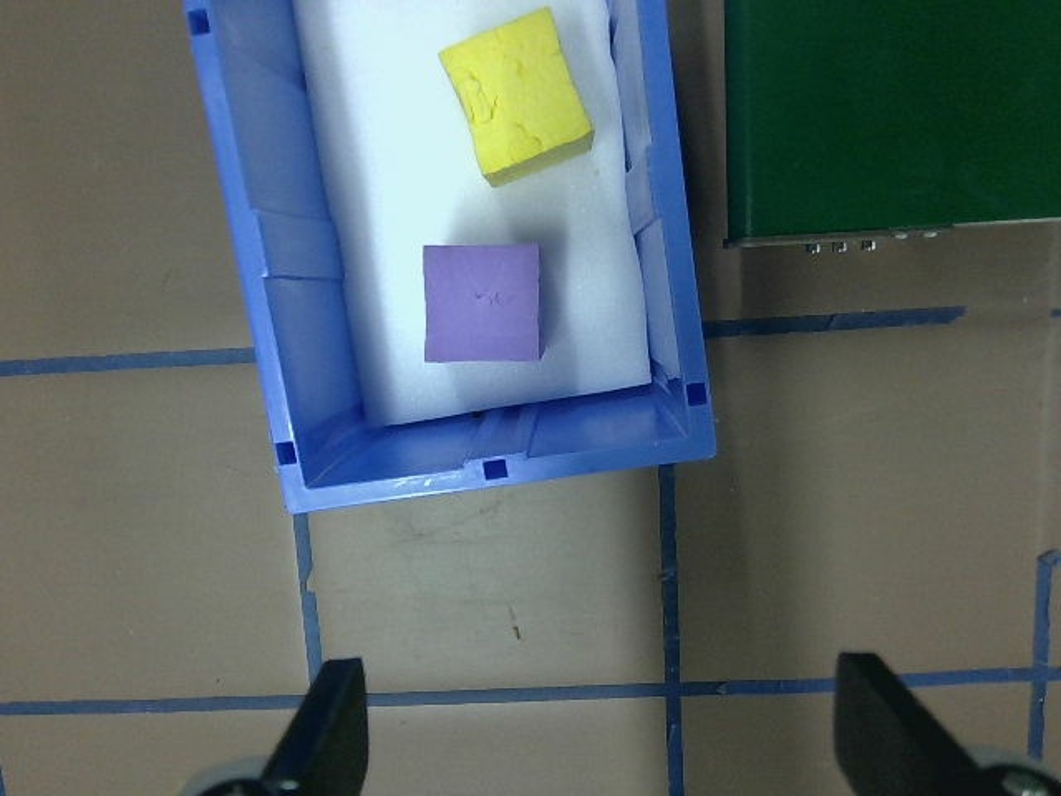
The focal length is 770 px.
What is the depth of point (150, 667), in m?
0.536
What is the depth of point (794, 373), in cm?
47.9
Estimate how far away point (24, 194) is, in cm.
48.5
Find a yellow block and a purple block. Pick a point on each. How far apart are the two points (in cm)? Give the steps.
Yellow block: pixel (514, 95), depth ≈ 37.8 cm
Purple block: pixel (483, 300), depth ≈ 38.6 cm
Gap in the image plane ≈ 10.2 cm
Depth gap = 38.6 − 37.8 = 0.8 cm
Total distance = √(gap in the image plane² + depth gap²) = √(10.2² + 0.8²) = 10.2 cm
